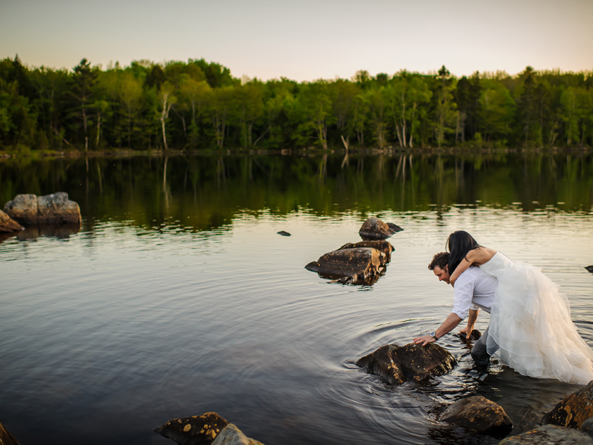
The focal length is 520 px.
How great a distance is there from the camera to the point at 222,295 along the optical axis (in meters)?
13.8

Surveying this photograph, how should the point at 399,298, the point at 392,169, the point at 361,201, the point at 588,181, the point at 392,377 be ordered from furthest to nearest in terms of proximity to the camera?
the point at 392,169
the point at 588,181
the point at 361,201
the point at 399,298
the point at 392,377

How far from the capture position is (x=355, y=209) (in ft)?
103

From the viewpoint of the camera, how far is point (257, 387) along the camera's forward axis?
861 cm

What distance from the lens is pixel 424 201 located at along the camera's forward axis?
34767mm

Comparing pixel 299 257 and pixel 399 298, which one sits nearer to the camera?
pixel 399 298

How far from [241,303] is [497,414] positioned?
7372 millimetres

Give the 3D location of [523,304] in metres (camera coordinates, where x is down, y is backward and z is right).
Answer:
(1.27, -8.03, 3.50)

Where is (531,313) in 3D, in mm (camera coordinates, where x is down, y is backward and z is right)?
(1379, -7934, 3582)

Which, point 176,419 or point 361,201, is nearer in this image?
point 176,419

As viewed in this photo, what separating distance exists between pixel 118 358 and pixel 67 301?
4484mm

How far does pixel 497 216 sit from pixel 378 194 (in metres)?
12.1

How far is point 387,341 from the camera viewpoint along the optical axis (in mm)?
10358

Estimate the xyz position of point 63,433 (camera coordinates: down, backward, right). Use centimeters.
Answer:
(299, -741, -330)

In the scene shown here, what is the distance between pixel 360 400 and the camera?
26.6 ft

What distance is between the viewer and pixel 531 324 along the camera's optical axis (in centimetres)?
804

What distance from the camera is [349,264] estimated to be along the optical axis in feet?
53.1

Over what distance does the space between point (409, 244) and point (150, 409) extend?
14389 millimetres

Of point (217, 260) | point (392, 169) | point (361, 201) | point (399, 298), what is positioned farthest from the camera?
point (392, 169)

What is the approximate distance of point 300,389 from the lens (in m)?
8.47

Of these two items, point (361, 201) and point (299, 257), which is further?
point (361, 201)

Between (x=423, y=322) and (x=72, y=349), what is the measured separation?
286 inches

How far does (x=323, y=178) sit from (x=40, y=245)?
34853 mm
